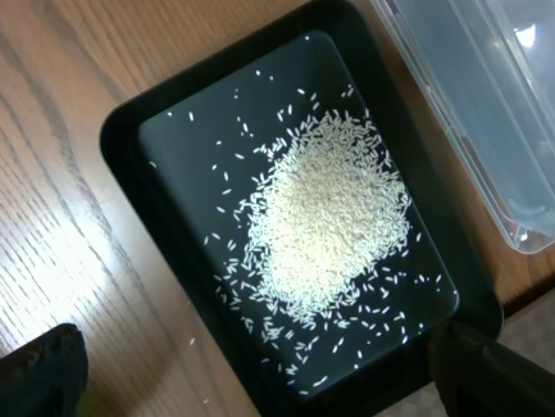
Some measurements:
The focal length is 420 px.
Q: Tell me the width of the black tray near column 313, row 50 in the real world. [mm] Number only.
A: 197
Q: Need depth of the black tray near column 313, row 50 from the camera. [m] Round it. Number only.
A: 0.30
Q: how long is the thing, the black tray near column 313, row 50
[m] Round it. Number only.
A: 0.29
